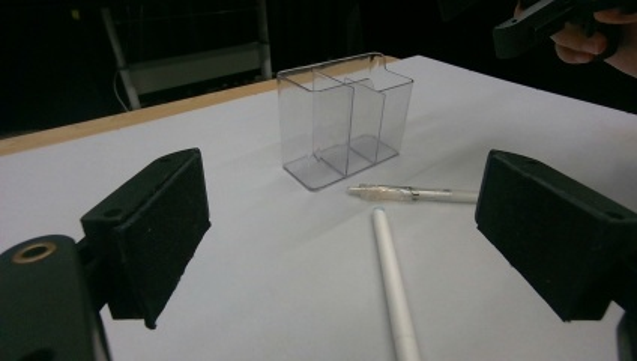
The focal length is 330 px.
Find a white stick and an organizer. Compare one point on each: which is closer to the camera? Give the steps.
White stick: at (406, 343), depth ≈ 18.6 cm
Organizer: at (343, 97), depth ≈ 27.7 cm
Compare the depths: 18.6 < 27.7
Answer: white stick
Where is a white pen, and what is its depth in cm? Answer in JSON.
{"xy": [373, 191], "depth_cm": 30.9}
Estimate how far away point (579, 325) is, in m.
0.21
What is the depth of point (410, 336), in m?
0.19
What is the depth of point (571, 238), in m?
0.07
